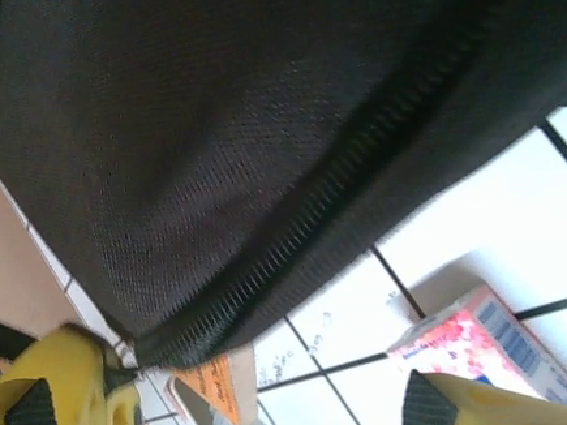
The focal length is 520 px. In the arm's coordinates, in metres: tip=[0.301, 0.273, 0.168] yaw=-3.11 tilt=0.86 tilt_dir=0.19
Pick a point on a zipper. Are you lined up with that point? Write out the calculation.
Zipper: at (382, 125)
Spot straight below the gripper: (561, 143)
Gap right in the image ≈ -0.008 m
Gap up in the image ≈ 0.035 m
Image right, in the arm's axes = (cos(yaw), sin(yaw)) = (cos(-3.11), sin(-3.11)) = (-1.000, -0.032)
Image up, in the arm's axes = (-sin(yaw), cos(yaw)) = (0.032, -1.000)
Move = gap right × image right + gap up × image up = -0.008 × (-1.000, -0.032) + 0.035 × (0.032, -1.000) = (0.009, -0.035) m
Target = tip + move = (0.301, 0.273) + (0.009, -0.035) = (0.310, 0.238) m
Distance to move = √(0.009² + (-0.035)²) = 0.036 m
Lined up (within 0.02 m)? 0.036 ≥ 0.02, so no
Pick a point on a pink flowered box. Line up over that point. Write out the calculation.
Pink flowered box: at (472, 340)
Spot straight below the gripper: (561, 143)
Gap right in the image ≈ 0.000 m
Gap up in the image ≈ -0.081 m
Image right, in the arm's axes = (cos(yaw), sin(yaw)) = (cos(-3.11), sin(-3.11)) = (-1.000, -0.032)
Image up, in the arm's axes = (-sin(yaw), cos(yaw)) = (0.032, -1.000)
Move = gap right × image right + gap up × image up = 0.000 × (-1.000, -0.032) + (-0.081) × (0.032, -1.000) = (-0.003, 0.081) m
Target = tip + move = (0.301, 0.273) + (-0.003, 0.081) = (0.298, 0.354) m
Distance to move = √((-0.003)² + 0.081²) = 0.081 m
Lined up before the move (within 0.02 m)? 0.081 ≥ 0.02, so no
